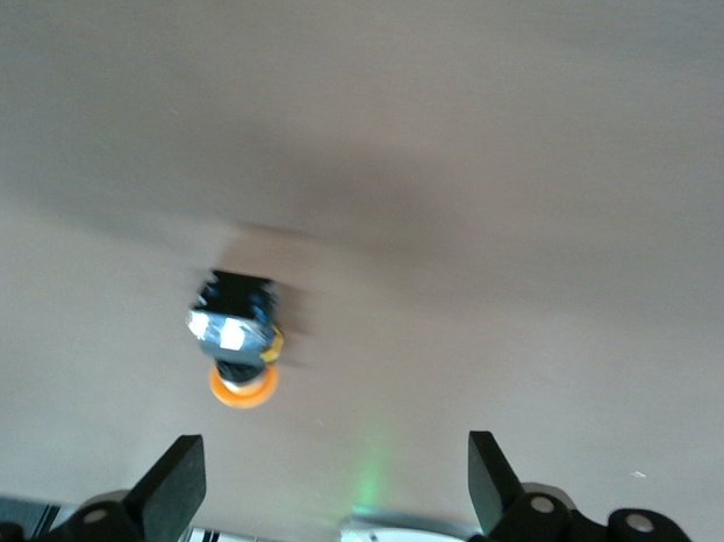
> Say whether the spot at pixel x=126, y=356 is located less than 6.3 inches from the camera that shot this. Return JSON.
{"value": false}
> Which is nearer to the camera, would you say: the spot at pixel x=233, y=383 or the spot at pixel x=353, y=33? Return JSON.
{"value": "spot at pixel x=353, y=33"}
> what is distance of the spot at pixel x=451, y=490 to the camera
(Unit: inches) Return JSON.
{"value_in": 16}
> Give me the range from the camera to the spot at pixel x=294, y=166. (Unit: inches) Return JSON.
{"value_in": 7}
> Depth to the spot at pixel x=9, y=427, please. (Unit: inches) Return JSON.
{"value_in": 18}
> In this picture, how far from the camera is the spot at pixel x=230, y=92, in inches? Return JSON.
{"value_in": 6}
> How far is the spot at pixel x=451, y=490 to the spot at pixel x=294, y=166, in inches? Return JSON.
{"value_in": 14}
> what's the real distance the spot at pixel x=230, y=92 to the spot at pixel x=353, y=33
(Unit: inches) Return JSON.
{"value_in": 2}
